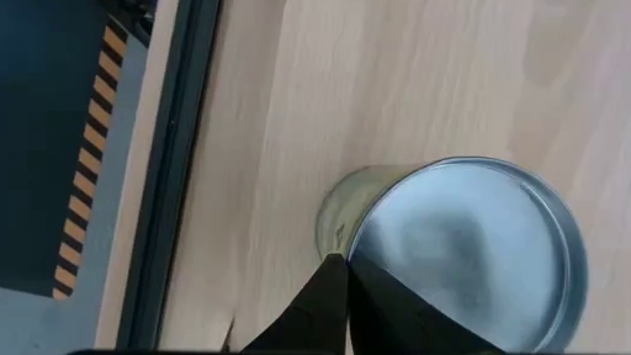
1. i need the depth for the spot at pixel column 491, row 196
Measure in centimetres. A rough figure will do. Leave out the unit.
13
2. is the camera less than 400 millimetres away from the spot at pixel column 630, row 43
Yes
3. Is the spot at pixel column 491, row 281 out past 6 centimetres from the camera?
Yes
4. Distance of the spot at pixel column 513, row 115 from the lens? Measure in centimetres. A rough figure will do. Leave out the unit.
21
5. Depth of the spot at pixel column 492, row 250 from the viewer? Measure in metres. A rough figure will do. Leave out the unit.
0.13
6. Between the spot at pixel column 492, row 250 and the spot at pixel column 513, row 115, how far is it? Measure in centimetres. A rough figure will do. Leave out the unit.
11
